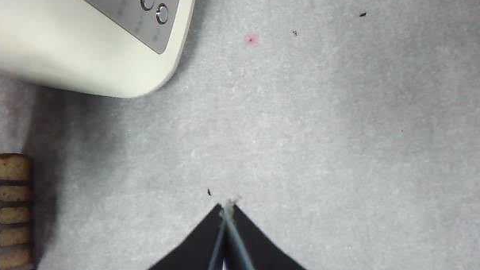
In the wrist view, how should the gripper be shifted to sit in line with the toaster located at (91, 40)? Use mm. Answer: 81 mm to the left and 52 mm up.
To get my fingers lined up with the bread located at (0, 167), which way and how far do I move sideways? Use mm. Answer: 195 mm to the left.
200 mm forward along the gripper axis — would that still leave it short of the bread located at (0, 167)? Answer: No.
Question for the scene: gripper goes 200 mm ahead in its facing direction — is the toaster located at (91, 40) still beyond it? Answer: No.
